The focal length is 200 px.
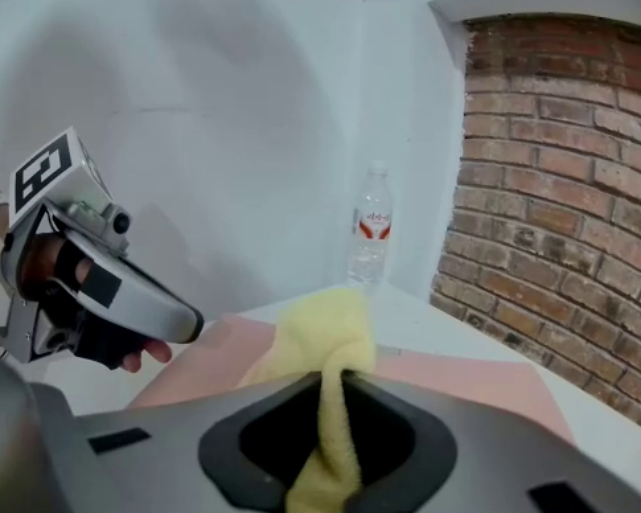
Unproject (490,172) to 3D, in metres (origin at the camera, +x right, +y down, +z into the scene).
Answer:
(0.381, -0.200, 0.354)

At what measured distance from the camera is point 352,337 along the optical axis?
0.11m

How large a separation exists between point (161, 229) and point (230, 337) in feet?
0.81

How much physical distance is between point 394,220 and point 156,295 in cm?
37.6

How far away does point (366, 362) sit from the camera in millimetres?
103

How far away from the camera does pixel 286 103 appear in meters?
0.33

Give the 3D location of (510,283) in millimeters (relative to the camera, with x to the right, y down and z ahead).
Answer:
(430, 52, 342)

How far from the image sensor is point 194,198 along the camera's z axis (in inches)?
11.88

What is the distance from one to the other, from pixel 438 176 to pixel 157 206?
21.64 inches

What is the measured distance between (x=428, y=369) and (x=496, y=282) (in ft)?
1.33

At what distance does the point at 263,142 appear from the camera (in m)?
0.34

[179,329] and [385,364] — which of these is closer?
[179,329]

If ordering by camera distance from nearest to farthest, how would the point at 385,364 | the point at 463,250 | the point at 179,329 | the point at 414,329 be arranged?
the point at 179,329, the point at 385,364, the point at 414,329, the point at 463,250

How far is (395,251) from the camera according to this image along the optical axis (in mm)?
408

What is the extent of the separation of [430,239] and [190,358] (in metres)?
0.52

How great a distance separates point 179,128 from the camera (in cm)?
25.3

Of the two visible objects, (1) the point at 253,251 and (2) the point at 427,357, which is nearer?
(2) the point at 427,357

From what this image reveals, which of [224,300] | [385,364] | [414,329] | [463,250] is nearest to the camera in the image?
[385,364]

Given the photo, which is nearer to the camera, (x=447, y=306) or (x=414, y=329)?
(x=414, y=329)

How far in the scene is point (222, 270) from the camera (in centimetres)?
36.3

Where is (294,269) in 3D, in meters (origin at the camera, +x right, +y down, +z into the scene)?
(-0.061, 0.028, 0.455)

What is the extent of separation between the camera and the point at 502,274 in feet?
1.17

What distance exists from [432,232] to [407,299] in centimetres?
21.8
